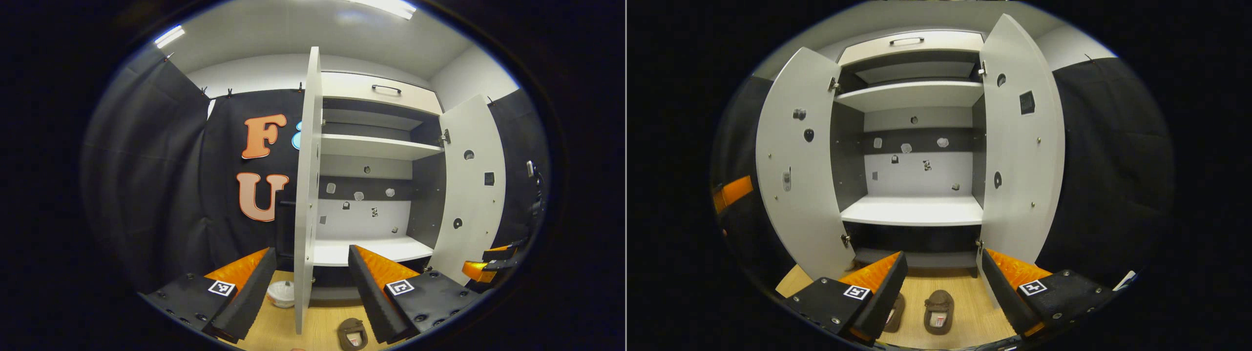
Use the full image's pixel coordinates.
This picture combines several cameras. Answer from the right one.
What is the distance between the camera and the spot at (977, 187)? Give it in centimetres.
It's roughly 61.6 centimetres from the lens.
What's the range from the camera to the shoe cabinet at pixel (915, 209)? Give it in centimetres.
The depth is 54.7 centimetres.
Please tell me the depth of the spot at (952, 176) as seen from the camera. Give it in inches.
Roughly 28.9 inches from the viewpoint.
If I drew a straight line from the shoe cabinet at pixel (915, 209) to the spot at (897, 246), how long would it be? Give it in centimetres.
~24.5 centimetres
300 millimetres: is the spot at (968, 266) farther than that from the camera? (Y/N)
Y
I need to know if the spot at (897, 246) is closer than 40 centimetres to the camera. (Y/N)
N
